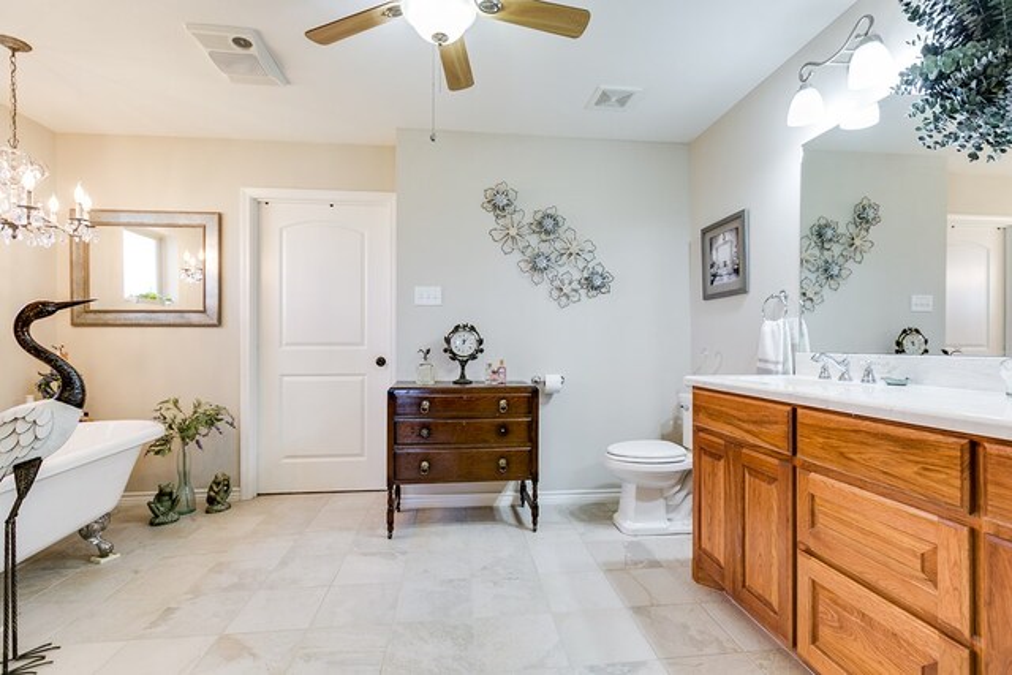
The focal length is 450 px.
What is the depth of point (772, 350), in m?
2.07
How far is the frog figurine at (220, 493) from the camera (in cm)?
277.9
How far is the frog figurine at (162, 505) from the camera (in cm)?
259.2
